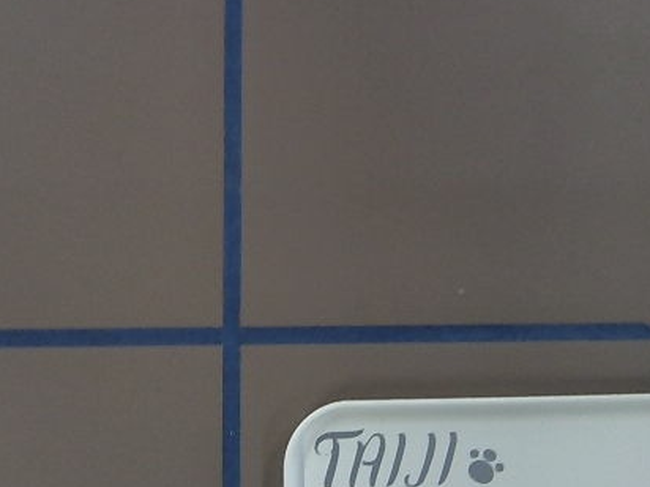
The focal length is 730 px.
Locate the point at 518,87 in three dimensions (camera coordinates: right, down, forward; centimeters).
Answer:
(11.0, -8.9, 42.7)

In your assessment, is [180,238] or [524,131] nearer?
[180,238]

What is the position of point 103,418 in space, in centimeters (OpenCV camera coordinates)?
(-11.9, 9.4, 38.5)

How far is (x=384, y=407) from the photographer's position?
39.6 centimetres

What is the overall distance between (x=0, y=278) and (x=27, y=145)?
0.241ft

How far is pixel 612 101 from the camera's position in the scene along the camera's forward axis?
0.432 meters

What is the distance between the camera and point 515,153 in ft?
1.388

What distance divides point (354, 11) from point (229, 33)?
7.2cm

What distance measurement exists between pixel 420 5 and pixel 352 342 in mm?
195

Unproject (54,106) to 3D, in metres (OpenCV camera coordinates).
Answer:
(-0.148, -0.075, 0.399)

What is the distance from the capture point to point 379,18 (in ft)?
1.384

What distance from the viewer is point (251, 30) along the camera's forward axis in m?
0.414

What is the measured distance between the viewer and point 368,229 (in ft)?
1.346

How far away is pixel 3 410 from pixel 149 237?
12.0cm

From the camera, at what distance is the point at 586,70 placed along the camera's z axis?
1.416 feet

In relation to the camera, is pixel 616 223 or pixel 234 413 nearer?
pixel 234 413

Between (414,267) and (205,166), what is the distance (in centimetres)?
12.8

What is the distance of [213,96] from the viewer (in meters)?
0.408

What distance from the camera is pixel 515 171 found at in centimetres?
42.2

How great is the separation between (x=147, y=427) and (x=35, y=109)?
0.605ft

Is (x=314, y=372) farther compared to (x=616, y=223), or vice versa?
(x=616, y=223)
